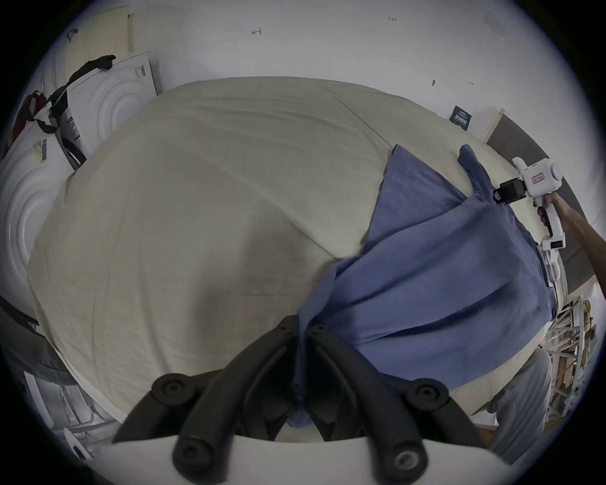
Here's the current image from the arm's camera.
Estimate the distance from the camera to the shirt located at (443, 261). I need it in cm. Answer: 14.0
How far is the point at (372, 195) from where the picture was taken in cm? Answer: 17.7
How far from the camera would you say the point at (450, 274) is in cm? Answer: 13.3
